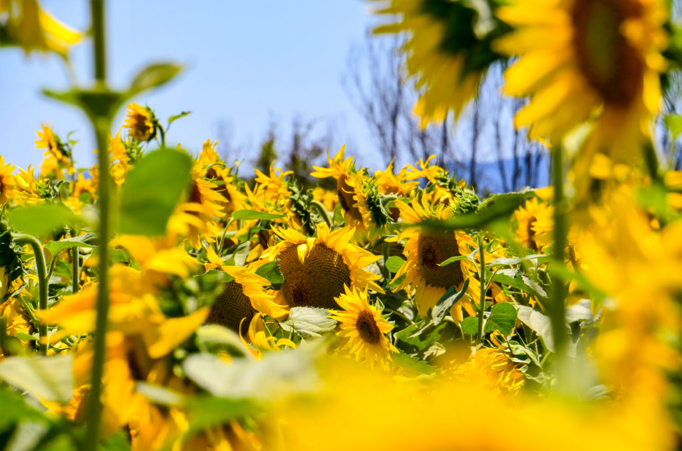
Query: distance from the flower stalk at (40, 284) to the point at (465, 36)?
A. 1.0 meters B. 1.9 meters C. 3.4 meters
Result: A
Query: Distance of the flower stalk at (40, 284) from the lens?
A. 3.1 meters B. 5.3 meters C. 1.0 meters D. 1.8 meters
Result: D
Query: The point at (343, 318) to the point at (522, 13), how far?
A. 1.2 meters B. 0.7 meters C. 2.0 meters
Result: A
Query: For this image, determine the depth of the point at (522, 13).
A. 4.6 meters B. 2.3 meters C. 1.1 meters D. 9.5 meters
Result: C
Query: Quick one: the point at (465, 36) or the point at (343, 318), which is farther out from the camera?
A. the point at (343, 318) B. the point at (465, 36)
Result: A
